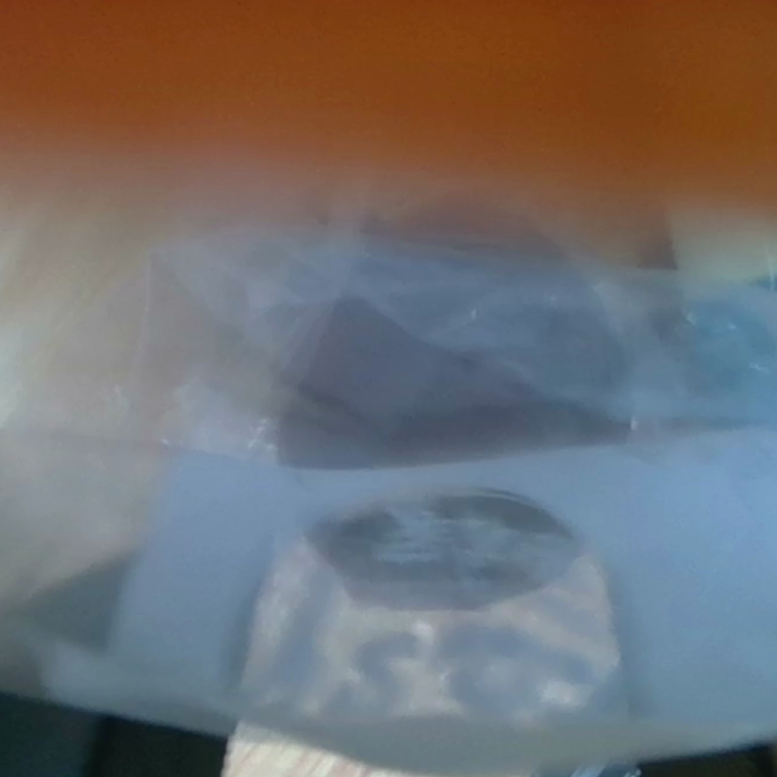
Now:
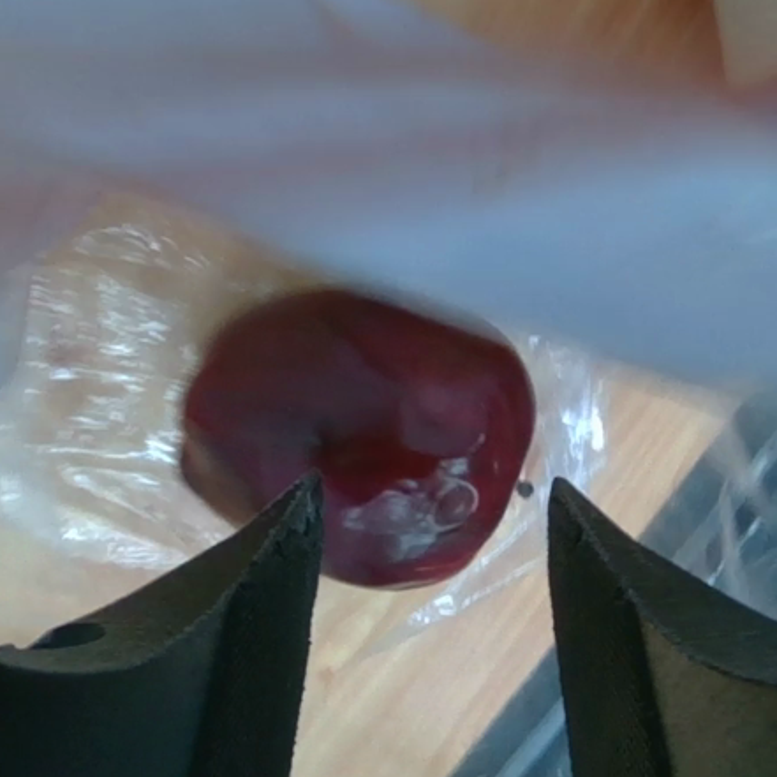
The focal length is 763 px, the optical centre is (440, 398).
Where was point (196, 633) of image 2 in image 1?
on the gripper
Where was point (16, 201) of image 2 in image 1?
out of view
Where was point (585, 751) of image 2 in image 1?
on the gripper
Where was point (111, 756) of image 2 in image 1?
on the gripper
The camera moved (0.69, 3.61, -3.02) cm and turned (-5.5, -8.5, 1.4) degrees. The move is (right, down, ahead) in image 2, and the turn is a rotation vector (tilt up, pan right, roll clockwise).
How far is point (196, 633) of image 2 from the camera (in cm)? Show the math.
Same point in image 1: it moves with the camera, so can't triangulate
Depth: about 7.6 cm
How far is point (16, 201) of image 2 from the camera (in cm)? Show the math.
Same point in image 1: out of view, so can't triangulate
Depth: about 19.7 cm
